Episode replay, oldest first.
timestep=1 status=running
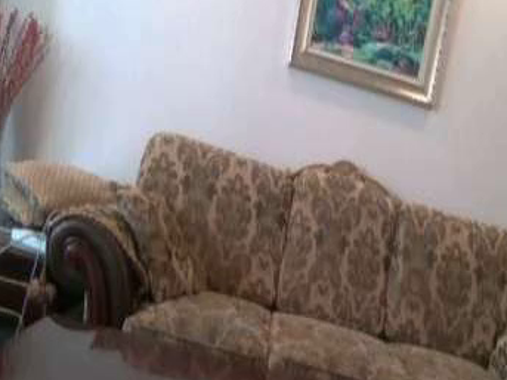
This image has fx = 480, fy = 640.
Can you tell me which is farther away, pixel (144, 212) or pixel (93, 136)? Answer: pixel (93, 136)
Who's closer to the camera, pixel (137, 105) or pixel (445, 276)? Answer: pixel (445, 276)
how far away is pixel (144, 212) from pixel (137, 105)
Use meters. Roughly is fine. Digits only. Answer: 0.9
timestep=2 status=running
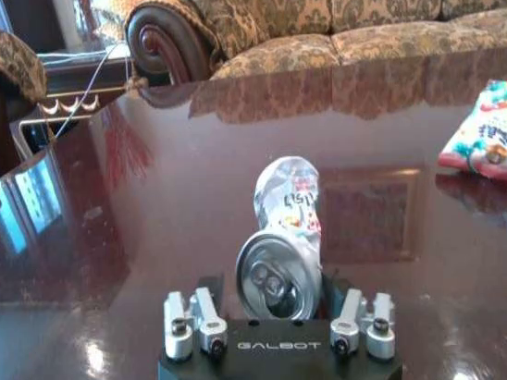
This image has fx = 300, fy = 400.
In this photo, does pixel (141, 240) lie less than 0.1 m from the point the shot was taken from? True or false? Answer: false
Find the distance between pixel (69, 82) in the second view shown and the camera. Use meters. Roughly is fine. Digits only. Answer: 1.4
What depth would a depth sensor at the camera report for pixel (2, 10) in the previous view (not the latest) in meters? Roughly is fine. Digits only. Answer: 2.8
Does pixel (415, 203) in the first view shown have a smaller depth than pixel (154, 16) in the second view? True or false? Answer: false
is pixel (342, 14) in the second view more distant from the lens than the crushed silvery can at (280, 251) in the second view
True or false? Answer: true
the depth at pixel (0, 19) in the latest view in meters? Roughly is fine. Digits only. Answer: 1.8
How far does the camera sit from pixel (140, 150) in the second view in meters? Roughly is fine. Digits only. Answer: 0.5
